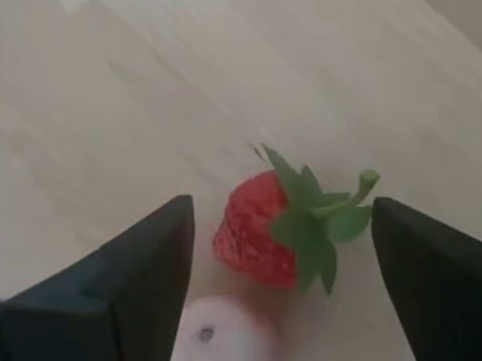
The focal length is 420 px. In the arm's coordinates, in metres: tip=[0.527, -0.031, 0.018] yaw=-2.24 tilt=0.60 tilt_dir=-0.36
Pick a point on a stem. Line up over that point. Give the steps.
Stem: pixel (324, 212)
Spot straight below the gripper: (292, 218)
Error right in the picture ≈ 0.008 m
Error up in the picture ≈ 0.003 m
Picture right, in the arm's axes = (cos(yaw), sin(yaw)) = (cos(-2.24), sin(-2.24)) = (-0.620, -0.784)
Picture up, in the arm's axes = (-sin(yaw), cos(yaw)) = (0.784, -0.620)
Move = error right * picture right + error up * picture up = 0.008 * (-0.620, -0.784) + 0.003 * (0.784, -0.620) = (-0.003, -0.008) m
Target = tip + move = (0.527, -0.031) + (-0.003, -0.008) = (0.524, -0.039) m
Length of the move = sqrt((-0.003)^2 + (-0.008)^2) = 0.009 m
Lined up before moving (within 0.02 m)? 0.009 < 0.02, so yes
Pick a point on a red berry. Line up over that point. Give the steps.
Red berry: pixel (244, 247)
Spot straight below the gripper: (292, 218)
Error right in the picture ≈ -0.013 m
Error up in the picture ≈ -0.008 m
Picture right, in the arm's axes = (cos(yaw), sin(yaw)) = (cos(-2.24), sin(-2.24)) = (-0.620, -0.784)
Picture up, in the arm's axes = (-sin(yaw), cos(yaw)) = (0.784, -0.620)
Move = error right * picture right + error up * picture up = -0.013 * (-0.620, -0.784) + (-0.008) * (0.784, -0.620) = (0.002, 0.015) m
Target = tip + move = (0.527, -0.031) + (0.002, 0.015) = (0.529, -0.016) m
Length of the move = sqrt(0.002^2 + 0.015^2) = 0.015 m
Lined up before moving (within 0.02 m)? 0.015 < 0.02, so yes
